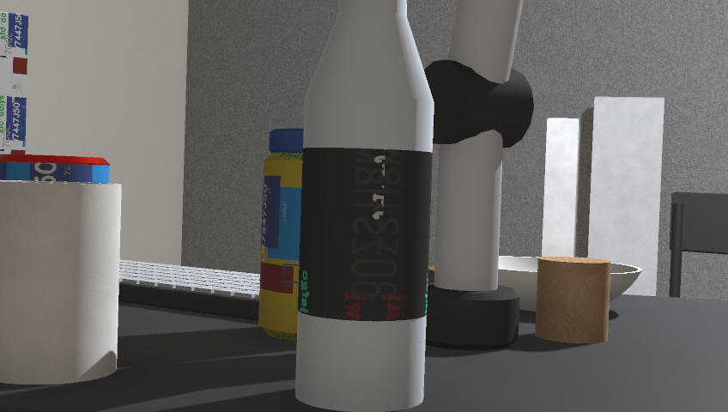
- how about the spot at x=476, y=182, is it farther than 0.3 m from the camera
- Yes
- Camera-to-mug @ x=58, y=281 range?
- 0.439 m
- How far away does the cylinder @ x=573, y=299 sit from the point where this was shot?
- 0.606 m
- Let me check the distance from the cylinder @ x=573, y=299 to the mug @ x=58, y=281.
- 0.326 m
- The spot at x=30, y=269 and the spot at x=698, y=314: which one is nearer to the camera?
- The spot at x=30, y=269
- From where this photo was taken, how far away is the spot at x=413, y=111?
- 0.411 m
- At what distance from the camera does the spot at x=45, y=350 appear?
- 0.439 m
